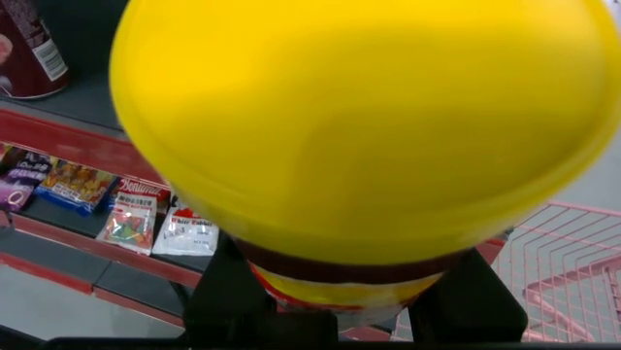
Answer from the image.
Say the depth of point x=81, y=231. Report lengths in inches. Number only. 26.8
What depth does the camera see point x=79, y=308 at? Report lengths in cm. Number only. 103.6
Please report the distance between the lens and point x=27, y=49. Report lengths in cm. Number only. 29.3
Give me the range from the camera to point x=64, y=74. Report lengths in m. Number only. 0.330
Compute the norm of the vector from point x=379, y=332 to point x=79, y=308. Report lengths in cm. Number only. 99.8
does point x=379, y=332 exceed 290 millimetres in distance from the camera Yes.
